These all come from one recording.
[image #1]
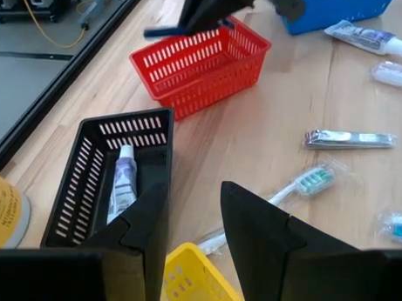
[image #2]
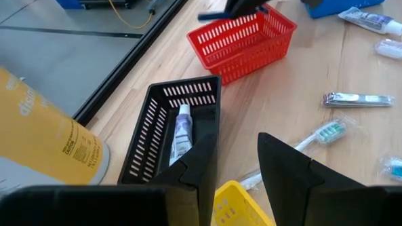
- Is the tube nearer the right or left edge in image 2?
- right
